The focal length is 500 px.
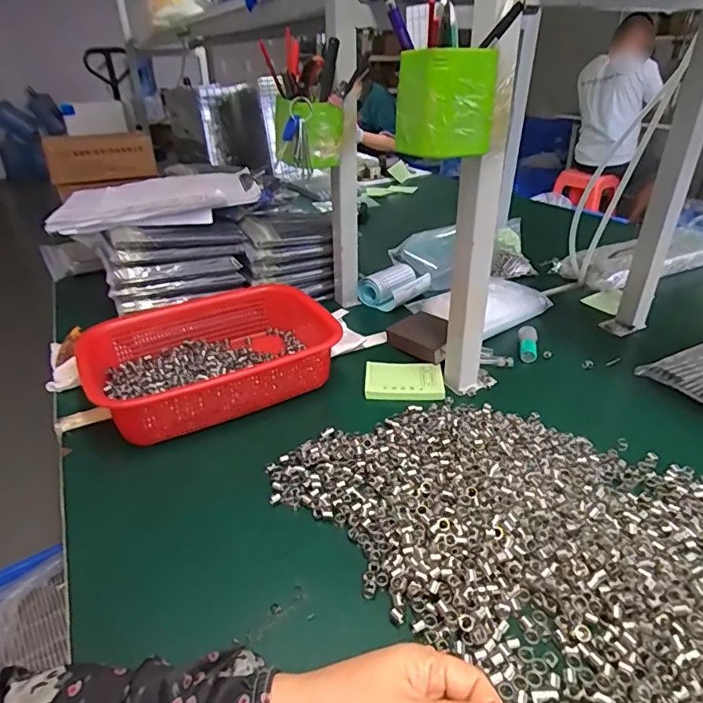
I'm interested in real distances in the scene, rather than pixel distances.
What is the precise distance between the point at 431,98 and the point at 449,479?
33.5cm

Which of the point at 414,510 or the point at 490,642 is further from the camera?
the point at 414,510

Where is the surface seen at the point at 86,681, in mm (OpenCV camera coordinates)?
(-146, 182, 277)

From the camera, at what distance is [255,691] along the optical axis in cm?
26.5

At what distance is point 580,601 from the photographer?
0.366m

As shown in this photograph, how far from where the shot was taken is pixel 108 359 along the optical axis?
64.2cm

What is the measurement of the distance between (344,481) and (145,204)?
0.533 metres

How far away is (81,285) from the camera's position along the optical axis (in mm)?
1070

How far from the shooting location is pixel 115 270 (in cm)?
70.3

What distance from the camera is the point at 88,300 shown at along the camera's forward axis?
3.592ft

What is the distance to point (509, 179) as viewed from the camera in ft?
2.943

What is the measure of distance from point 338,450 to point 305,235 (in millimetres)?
426

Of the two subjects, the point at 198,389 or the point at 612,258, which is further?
the point at 612,258

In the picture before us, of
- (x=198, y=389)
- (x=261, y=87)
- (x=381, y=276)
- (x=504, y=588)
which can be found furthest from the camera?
(x=261, y=87)

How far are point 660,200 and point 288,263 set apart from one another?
0.542 meters

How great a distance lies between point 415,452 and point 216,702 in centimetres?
28.8

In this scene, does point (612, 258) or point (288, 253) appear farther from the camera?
point (612, 258)

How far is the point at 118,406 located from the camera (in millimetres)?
481

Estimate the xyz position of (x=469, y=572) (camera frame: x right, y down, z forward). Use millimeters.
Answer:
(91, 170, 385)

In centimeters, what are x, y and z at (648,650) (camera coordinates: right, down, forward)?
(19.7, 19.8, 33.2)

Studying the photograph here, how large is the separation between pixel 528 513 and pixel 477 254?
0.263 metres

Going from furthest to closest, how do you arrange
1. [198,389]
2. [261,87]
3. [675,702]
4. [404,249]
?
[261,87] > [404,249] > [198,389] > [675,702]

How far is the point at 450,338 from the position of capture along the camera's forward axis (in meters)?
0.623
